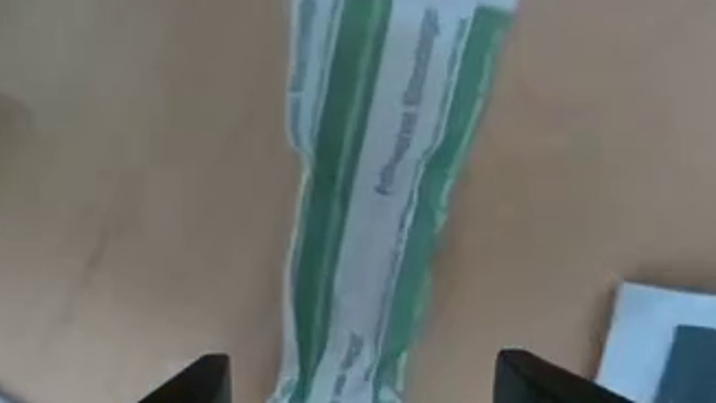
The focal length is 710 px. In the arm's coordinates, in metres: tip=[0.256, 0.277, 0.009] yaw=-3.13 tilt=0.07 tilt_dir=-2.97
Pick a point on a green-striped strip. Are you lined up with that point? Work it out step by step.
Green-striped strip: at (379, 211)
Going straight down, the gripper lands at: (349, 346)
Error right in the image ≈ 0.004 m
Error up in the image ≈ 0.023 m
Image right, in the arm's axes = (cos(yaw), sin(yaw)) = (cos(-3.13), sin(-3.13)) = (-1.000, -0.012)
Image up, in the arm's axes = (-sin(yaw), cos(yaw)) = (0.012, -1.000)
Move = error right · image right + error up · image up = 0.004 · (-1.000, -0.012) + 0.023 · (0.012, -1.000) = (-0.004, -0.023) m
Target = tip + move = (0.256, 0.277) + (-0.004, -0.023) = (0.252, 0.254) m
Length of the move = √((-0.004)² + (-0.023)²) = 0.023 m
Lined up (within 0.02 m)? 0.023 ≥ 0.02, so no
